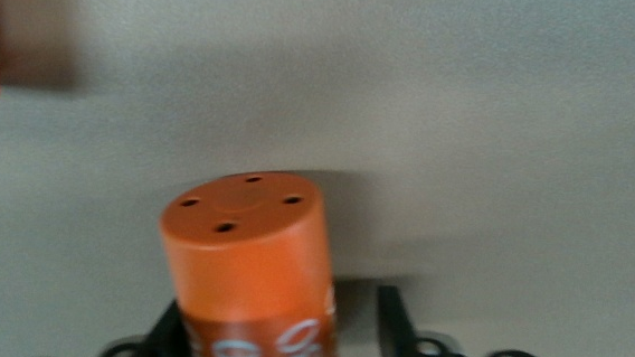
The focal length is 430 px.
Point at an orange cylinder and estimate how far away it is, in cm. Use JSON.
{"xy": [243, 235], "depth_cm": 10.6}
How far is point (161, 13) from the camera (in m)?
0.127
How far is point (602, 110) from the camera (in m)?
0.132
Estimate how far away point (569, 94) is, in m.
0.131
